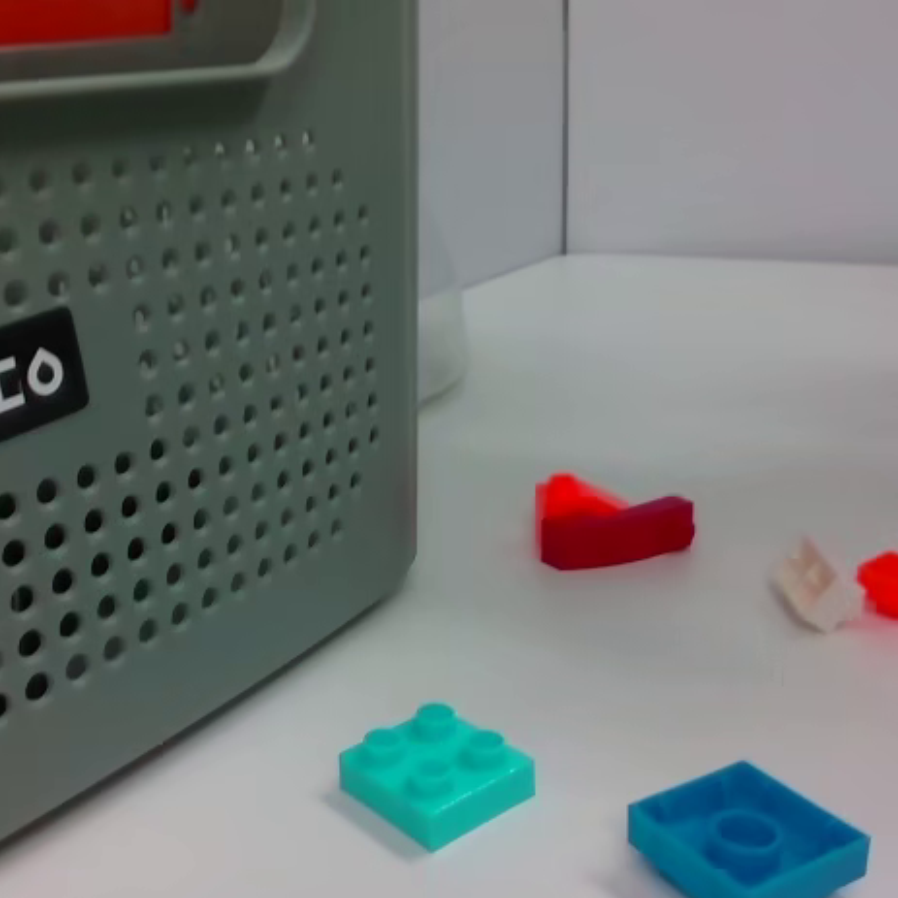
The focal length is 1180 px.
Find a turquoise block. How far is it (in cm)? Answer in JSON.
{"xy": [437, 770], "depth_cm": 26.0}
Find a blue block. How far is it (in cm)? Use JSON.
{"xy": [747, 846], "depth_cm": 22.9}
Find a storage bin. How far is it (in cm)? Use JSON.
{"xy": [57, 584], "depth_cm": 25.2}
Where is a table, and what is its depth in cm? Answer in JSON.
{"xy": [714, 371], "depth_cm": 57.3}
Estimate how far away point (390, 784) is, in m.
0.259
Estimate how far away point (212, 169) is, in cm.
26.3
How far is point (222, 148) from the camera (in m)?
0.266
